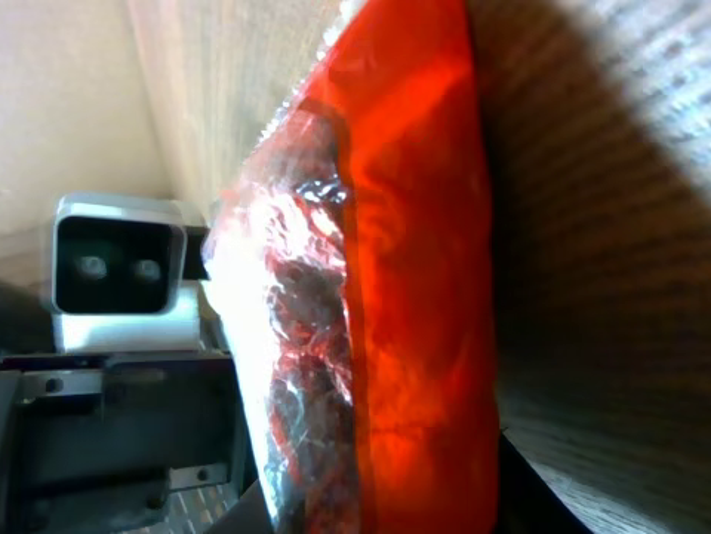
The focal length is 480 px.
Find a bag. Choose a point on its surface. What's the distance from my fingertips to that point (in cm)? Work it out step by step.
Where the fingertips would meet: pixel (400, 442), depth: about 9.5 cm
Bag: pixel (348, 257), depth: about 6.0 cm
Ahead = object depth - fingertip depth = 6.0 - 9.5 = -3.5 cm
Right of the fingertips: about -0.6 cm
Down from the fingertips: about -3.6 cm
Total distance = sqrt(ahead^2 + right^2 + down^2) = sqrt((-3.5)^2 + (-0.6)^2 + (-3.6)^2) = 5.1 cm
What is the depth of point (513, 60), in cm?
6.7
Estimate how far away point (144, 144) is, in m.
0.765
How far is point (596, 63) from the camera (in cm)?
5.6
